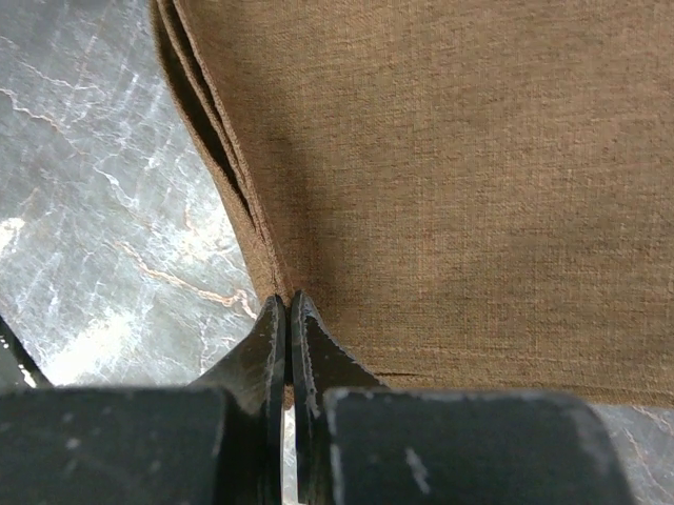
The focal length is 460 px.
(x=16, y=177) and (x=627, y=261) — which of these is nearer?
(x=627, y=261)

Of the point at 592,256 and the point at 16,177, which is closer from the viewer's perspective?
the point at 592,256

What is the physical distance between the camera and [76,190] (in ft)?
0.65

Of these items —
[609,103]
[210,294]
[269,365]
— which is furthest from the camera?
[210,294]

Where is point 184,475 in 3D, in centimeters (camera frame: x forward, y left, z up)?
(3.0, 1.0, -1.5)

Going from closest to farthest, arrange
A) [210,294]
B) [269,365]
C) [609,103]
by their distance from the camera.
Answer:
[269,365] → [609,103] → [210,294]

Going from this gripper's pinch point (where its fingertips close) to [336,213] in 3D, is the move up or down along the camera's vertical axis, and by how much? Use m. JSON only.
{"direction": "up", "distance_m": 0.032}

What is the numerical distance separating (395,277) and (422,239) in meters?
0.02

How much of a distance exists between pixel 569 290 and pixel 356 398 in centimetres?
15.0

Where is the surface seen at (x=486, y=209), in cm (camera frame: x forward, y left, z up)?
(16.4, -5.1, 1.5)

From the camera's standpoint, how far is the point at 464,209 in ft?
0.54

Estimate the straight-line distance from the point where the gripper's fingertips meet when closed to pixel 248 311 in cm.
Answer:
4.8

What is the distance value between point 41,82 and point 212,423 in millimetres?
223

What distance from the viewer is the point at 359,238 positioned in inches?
6.82

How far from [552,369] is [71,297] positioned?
206mm

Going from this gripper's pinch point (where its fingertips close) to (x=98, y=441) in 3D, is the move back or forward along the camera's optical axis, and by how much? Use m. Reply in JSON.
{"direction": "back", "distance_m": 0.118}

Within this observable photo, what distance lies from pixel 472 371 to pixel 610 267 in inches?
2.28

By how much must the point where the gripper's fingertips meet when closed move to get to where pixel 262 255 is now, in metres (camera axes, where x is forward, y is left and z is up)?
(0.033, 0.015, 0.016)

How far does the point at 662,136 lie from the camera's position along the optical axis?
0.502 ft

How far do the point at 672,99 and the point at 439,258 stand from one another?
86 millimetres

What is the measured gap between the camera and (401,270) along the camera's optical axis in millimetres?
172

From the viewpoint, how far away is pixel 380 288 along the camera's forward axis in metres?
0.17

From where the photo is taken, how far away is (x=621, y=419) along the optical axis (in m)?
0.17

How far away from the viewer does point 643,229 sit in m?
0.16

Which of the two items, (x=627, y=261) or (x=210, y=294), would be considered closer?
(x=627, y=261)

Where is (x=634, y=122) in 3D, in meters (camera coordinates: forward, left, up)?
(0.153, -0.094, 0.041)

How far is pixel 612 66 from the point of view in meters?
0.15
